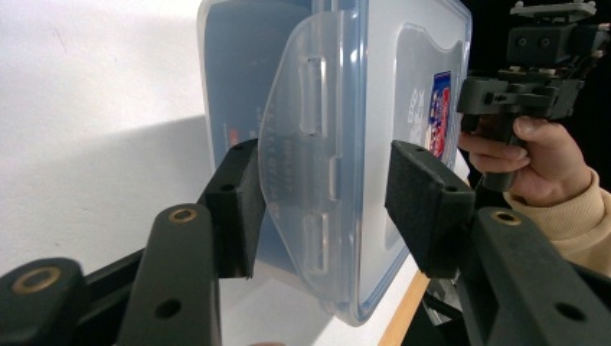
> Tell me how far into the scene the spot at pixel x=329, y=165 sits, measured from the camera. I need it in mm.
96
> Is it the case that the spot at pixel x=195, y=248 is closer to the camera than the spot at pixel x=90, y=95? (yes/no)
yes
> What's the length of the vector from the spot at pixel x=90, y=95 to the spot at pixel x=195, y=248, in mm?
115
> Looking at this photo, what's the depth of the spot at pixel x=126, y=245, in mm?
123
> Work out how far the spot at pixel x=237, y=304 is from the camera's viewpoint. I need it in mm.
142
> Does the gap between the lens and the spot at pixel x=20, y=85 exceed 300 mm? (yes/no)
no
